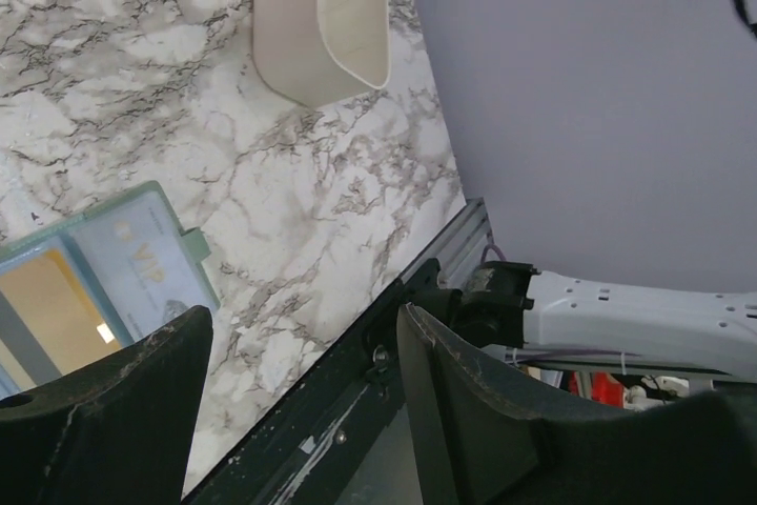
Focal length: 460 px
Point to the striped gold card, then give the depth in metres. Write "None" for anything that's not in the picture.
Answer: (36, 316), 0.249 m
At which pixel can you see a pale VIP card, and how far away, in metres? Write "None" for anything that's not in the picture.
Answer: (136, 258), 0.284 m
